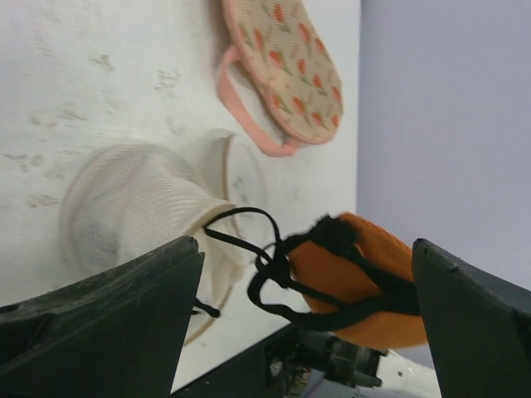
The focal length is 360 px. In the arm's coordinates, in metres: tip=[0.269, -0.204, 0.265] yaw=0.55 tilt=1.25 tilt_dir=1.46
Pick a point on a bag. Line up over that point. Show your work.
Bag: at (278, 47)
Where the gripper would land: (16, 217)
Offset right in the picture ≈ 0.281 m
Offset up in the picture ≈ 0.217 m
Picture right, in the arm's axes = (cos(yaw), sin(yaw)) = (cos(0.55), sin(0.55)) = (0.853, 0.523)
Picture up, in the arm's axes = (-sin(yaw), cos(yaw)) = (-0.523, 0.853)
Move = offset right · picture right + offset up · picture up = 0.281 · (0.853, 0.523) + 0.217 · (-0.523, 0.853) = (0.126, 0.332) m
Target = tip + move = (0.269, -0.204) + (0.126, 0.332) = (0.395, 0.128) m
Distance to move = √(0.126² + 0.332²) = 0.355 m
Already lined up (within 0.02 m)? 0.355 ≥ 0.02, so no
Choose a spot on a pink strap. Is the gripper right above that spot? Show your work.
Pink strap: at (275, 151)
Where the gripper would land: (16, 217)
Offset right in the picture ≈ 0.318 m
Offset up in the picture ≈ 0.081 m
Picture right, in the arm's axes = (cos(yaw), sin(yaw)) = (cos(0.55), sin(0.55)) = (0.853, 0.523)
Picture up, in the arm's axes = (-sin(yaw), cos(yaw)) = (-0.523, 0.853)
Move = offset right · picture right + offset up · picture up = 0.318 · (0.853, 0.523) + 0.081 · (-0.523, 0.853) = (0.229, 0.235) m
Target = tip + move = (0.269, -0.204) + (0.229, 0.235) = (0.498, 0.031) m
Distance to move = √(0.229² + 0.235²) = 0.328 m
Lined up (within 0.02 m)? 0.328 ≥ 0.02, so no
